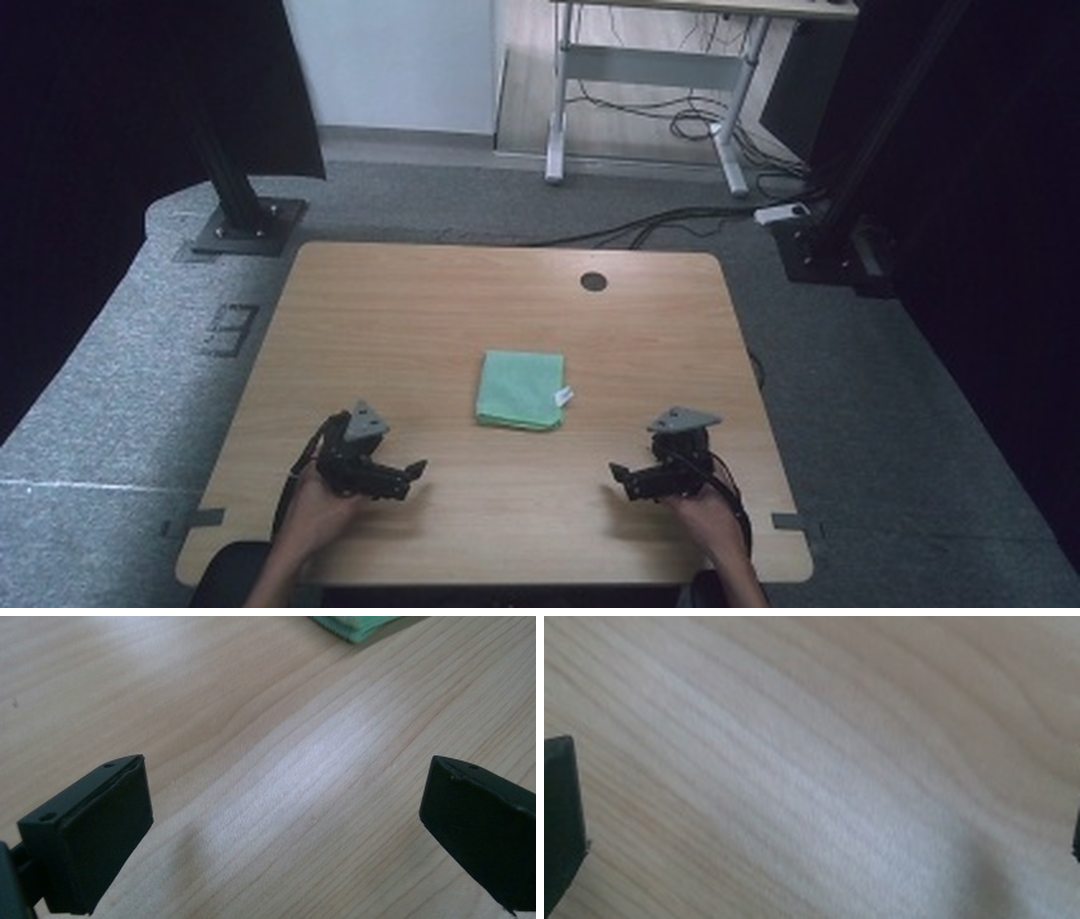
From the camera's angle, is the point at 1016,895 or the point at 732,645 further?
the point at 732,645

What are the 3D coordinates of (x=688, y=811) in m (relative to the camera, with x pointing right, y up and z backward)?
(-0.031, -0.011, -0.123)

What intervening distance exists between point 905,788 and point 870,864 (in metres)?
0.02

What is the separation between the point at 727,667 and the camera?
138mm

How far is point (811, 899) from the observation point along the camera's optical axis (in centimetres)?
11.8

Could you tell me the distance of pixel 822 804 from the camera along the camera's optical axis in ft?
0.41

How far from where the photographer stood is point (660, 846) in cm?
12.0

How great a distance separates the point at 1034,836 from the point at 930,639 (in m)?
0.06

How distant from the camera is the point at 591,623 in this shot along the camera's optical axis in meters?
0.14

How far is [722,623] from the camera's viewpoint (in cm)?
14.4

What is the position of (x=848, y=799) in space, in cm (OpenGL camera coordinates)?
(0.9, -0.8, -12.6)

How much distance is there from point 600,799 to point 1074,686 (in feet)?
0.43

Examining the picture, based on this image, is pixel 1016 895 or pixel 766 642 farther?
pixel 766 642

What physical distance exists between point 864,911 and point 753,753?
0.05 metres

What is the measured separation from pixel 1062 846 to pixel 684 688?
0.340ft

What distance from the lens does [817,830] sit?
12.3 cm

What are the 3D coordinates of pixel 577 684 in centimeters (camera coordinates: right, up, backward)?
(-6.5, 2.3, -13.5)

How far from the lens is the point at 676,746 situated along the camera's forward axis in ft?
0.42

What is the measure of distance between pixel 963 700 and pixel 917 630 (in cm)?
2.5

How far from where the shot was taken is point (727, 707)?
0.440 ft
